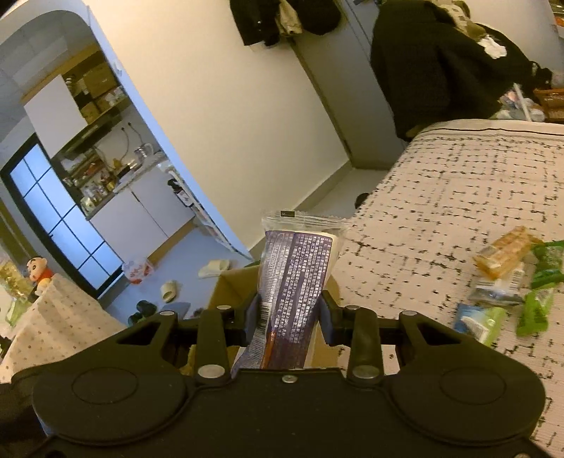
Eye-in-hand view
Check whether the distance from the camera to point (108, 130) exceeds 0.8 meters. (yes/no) Yes
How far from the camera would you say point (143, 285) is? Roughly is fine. 2.0 meters
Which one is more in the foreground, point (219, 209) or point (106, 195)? Point (219, 209)
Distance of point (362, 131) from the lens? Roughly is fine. 1.5 meters
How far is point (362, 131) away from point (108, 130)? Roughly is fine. 2.4 meters
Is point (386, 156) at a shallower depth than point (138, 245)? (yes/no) Yes
